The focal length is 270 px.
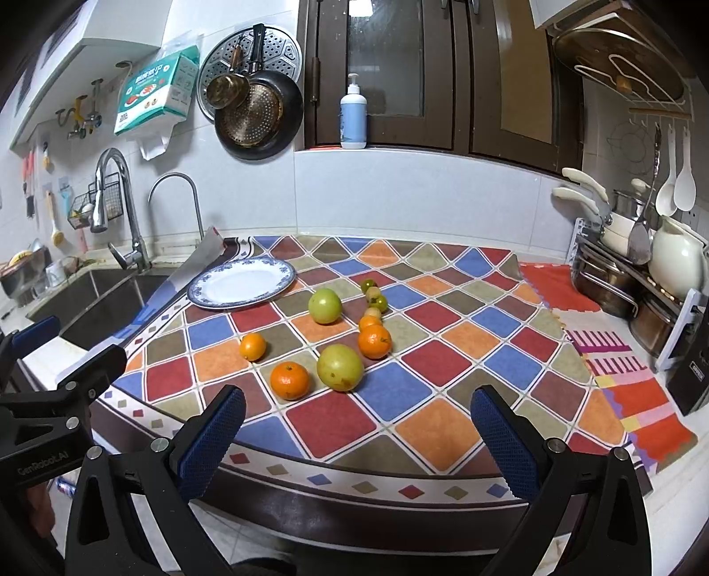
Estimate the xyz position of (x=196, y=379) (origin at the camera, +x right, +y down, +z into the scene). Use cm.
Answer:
(-19.7, 9.0, 28.1)

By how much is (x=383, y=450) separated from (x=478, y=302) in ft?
1.074

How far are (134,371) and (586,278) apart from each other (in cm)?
86.8

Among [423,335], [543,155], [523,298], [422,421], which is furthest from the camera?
[543,155]

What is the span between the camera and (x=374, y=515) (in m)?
0.162

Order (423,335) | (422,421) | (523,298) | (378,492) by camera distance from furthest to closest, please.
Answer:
(523,298), (423,335), (422,421), (378,492)

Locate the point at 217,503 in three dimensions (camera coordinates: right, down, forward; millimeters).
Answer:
(-116, 163, 158)

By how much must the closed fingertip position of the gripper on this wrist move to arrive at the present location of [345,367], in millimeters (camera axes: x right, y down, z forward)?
(-13, 25, 133)

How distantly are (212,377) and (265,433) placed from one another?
0.359 ft

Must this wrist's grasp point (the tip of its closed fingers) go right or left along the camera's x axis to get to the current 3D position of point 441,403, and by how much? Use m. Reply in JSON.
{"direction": "right", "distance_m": 0.087}

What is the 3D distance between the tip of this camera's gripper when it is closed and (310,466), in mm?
132

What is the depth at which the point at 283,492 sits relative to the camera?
17.7 cm

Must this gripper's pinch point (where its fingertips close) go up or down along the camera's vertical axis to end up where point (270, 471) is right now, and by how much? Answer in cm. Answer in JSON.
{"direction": "down", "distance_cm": 10.6}

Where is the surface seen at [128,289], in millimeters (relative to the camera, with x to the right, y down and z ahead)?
(-618, -42, 539)

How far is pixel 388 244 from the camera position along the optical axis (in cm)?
59.4

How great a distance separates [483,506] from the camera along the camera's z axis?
0.158m

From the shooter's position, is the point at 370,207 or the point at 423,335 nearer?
the point at 423,335

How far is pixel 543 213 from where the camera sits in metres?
0.535

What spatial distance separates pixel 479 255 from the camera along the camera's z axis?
0.574 metres

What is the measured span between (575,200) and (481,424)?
0.656 metres

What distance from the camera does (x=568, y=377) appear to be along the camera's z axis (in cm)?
27.9

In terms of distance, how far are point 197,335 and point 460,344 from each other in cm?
38.1

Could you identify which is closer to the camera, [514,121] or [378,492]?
[378,492]

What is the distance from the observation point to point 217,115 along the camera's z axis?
456 millimetres

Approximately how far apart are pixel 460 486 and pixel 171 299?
0.562m

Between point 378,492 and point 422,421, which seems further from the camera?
point 422,421

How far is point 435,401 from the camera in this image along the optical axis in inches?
10.62
